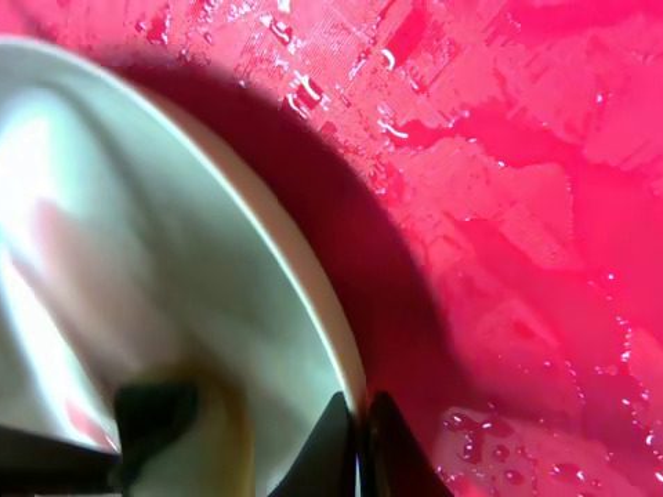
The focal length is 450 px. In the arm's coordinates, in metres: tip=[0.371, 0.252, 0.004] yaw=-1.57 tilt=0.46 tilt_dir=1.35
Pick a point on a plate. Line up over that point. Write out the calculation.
Plate: at (105, 236)
Going straight down, the gripper lands at: (384, 379)
Error right in the image ≈ -0.085 m
Error up in the image ≈ 0.025 m
Image right, in the arm's axes = (cos(yaw), sin(yaw)) = (cos(-1.57), sin(-1.57)) = (0.001, -1.000)
Image up, in the arm's axes = (-sin(yaw), cos(yaw)) = (1.000, 0.001)
Move = error right × image right + error up × image up = -0.085 × (0.001, -1.000) + 0.025 × (1.000, 0.001) = (0.025, 0.085) m
Goal = tip + move = (0.371, 0.252) + (0.025, 0.085) = (0.396, 0.337) m
Distance to move = √(0.025² + 0.085²) = 0.089 m
Lined up already (within 0.02 m)? 0.089 ≥ 0.02, so no
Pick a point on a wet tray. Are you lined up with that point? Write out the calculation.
Wet tray: at (587, 207)
Going straight down, the gripper lands at: (384, 379)
Error right in the image ≈ 0.036 m
Error up in the image ≈ 0.046 m
Image right, in the arm's axes = (cos(yaw), sin(yaw)) = (cos(-1.57), sin(-1.57)) = (0.001, -1.000)
Image up, in the arm's axes = (-sin(yaw), cos(yaw)) = (1.000, 0.001)
Move = error right × image right + error up × image up = 0.036 × (0.001, -1.000) + 0.046 × (1.000, 0.001) = (0.046, -0.036) m
Goal = tip + move = (0.371, 0.252) + (0.046, -0.036) = (0.417, 0.216) m
Distance to move = √(0.046² + (-0.036)²) = 0.058 m
Lined up (within 0.02 m)? 0.058 ≥ 0.02, so no
